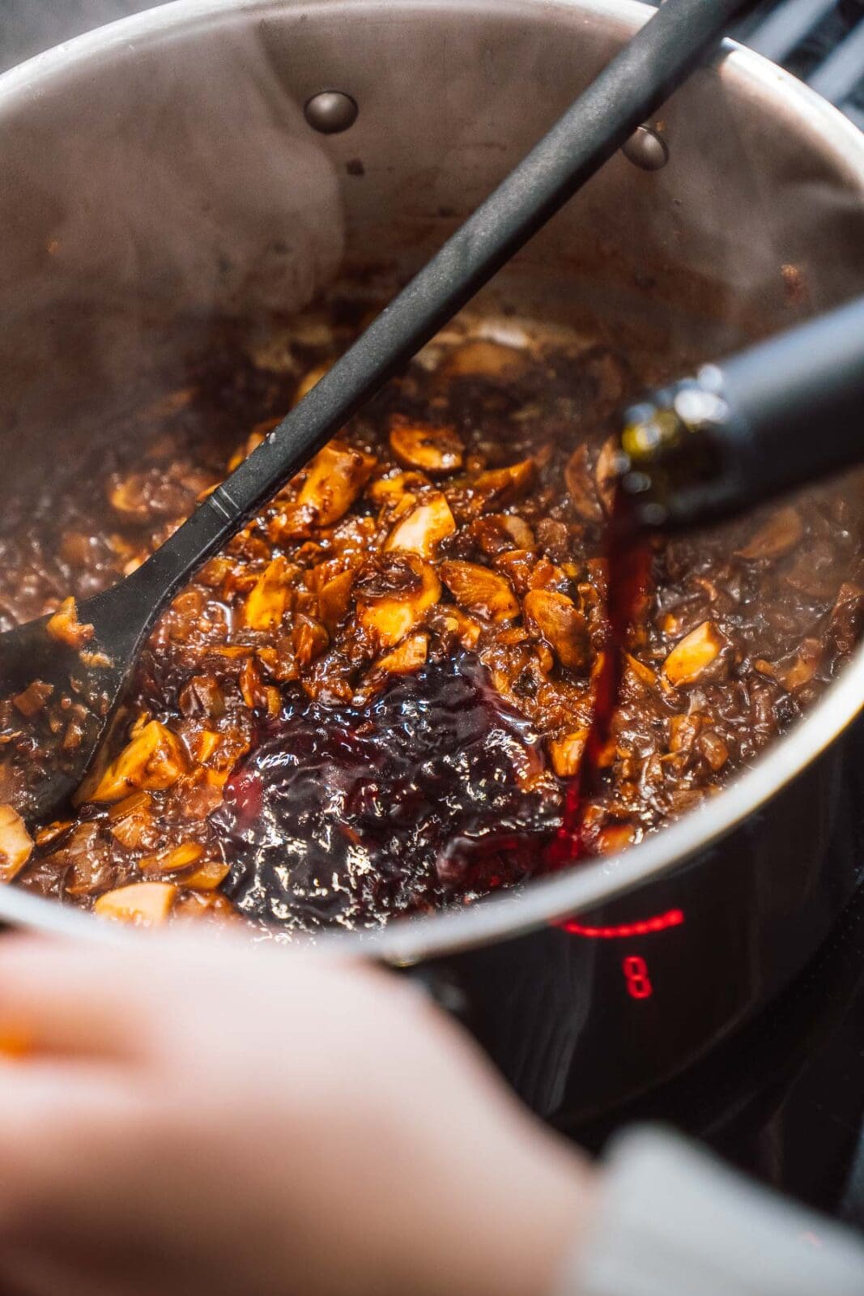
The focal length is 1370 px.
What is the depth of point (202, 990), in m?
0.25
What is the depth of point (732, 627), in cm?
44.3
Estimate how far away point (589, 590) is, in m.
0.46
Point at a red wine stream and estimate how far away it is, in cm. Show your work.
Position in the image: (606, 674)
Edge pixels: (568, 863), (627, 498)
Apparent size = sqrt((627 - 568)^2 + (863 - 498)^2) = 370 px
Real size: about 10.5 cm
Depth = focal length * real size / apparent size = 1370 * 10.5 / 370 = 38.9 cm
